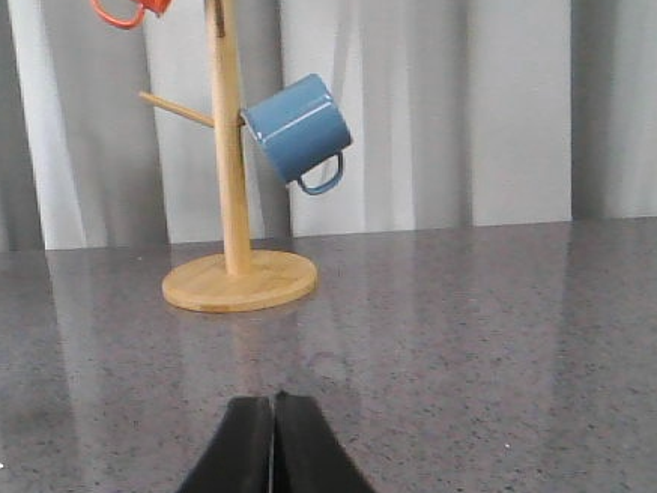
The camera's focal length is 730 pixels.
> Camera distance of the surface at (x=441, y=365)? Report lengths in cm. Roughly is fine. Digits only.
45
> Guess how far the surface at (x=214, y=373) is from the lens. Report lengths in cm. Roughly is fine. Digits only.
46
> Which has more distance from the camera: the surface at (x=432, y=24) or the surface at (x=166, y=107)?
surface at (x=432, y=24)
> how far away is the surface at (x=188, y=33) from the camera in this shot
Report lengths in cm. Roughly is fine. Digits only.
71
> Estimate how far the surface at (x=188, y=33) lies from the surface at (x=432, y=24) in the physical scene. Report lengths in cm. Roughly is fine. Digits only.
23
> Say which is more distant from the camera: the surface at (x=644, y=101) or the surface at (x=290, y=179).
surface at (x=644, y=101)
